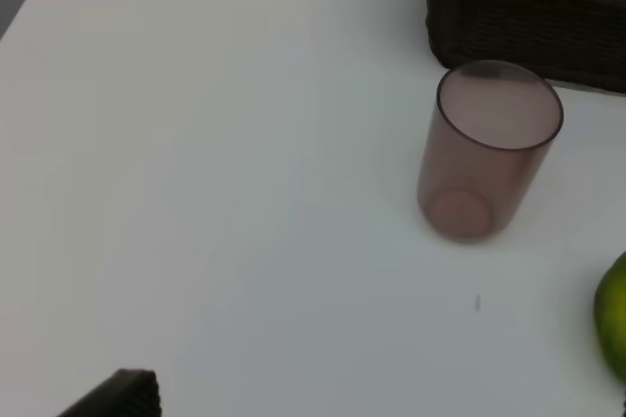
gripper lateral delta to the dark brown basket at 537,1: right 104mm
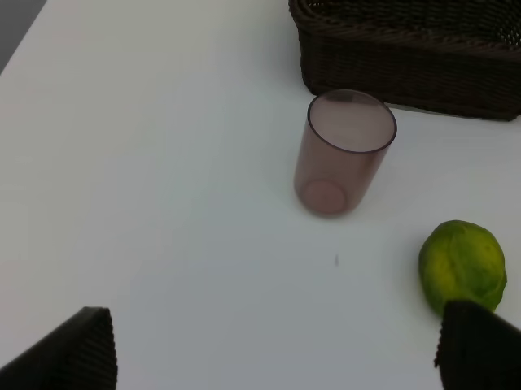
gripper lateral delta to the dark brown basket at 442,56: right 162mm
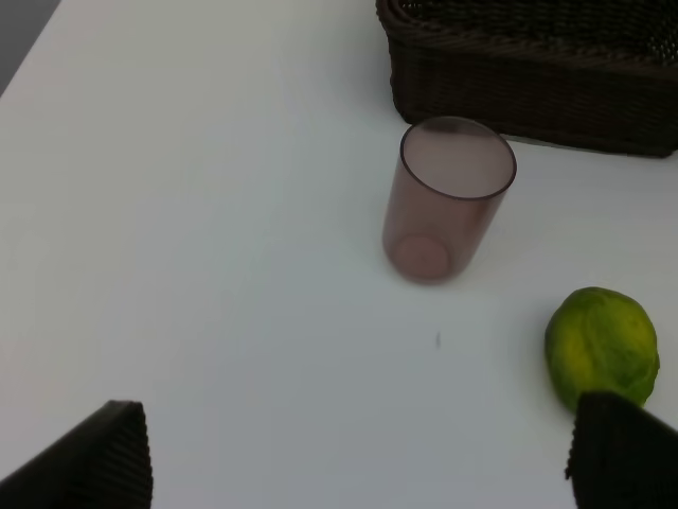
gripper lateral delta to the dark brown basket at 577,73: right 163mm
